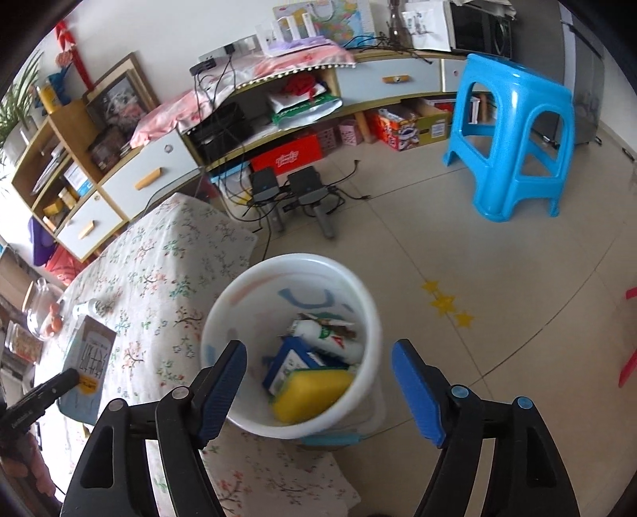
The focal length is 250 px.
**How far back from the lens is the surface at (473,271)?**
0.525 m

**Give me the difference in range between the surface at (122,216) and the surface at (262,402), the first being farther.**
0.441 m

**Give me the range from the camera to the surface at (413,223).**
0.645 m

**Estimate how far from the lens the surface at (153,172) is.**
0.640 m

